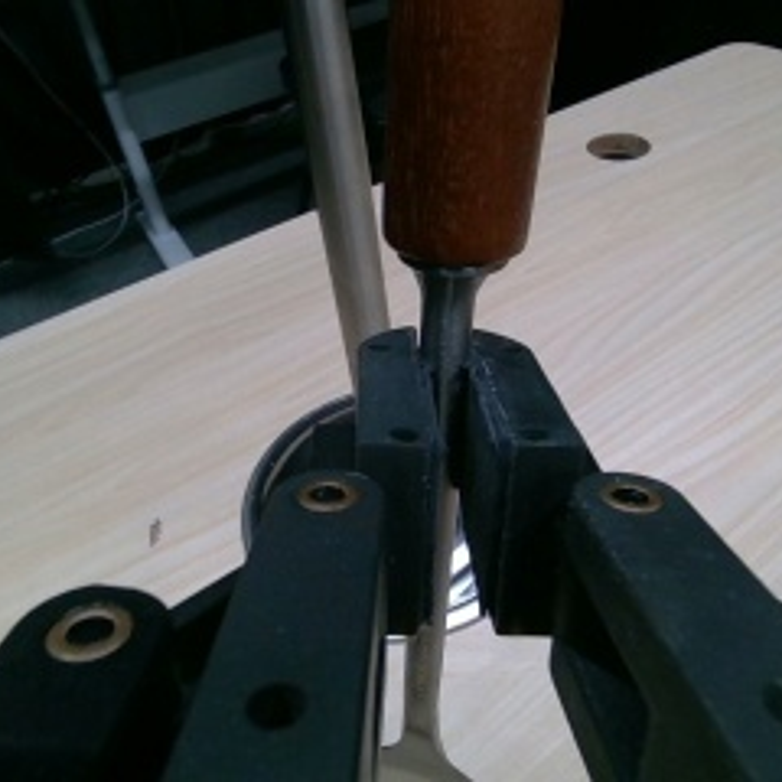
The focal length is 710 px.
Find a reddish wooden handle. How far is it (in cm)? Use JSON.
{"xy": [470, 43], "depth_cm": 8.2}
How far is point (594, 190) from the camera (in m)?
0.515
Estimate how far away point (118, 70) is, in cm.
145.7
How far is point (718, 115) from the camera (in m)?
0.581
